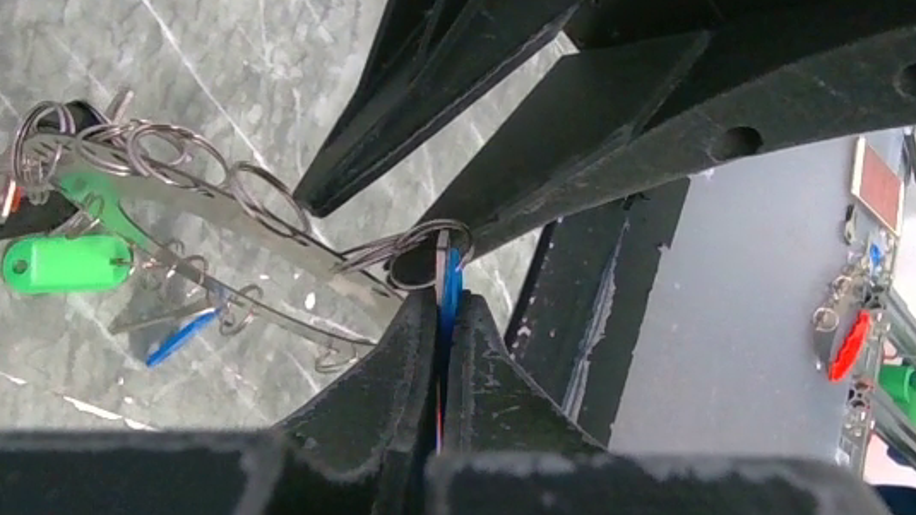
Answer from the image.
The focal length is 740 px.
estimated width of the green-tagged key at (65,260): 2.3 cm
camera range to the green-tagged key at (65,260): 29.1 cm
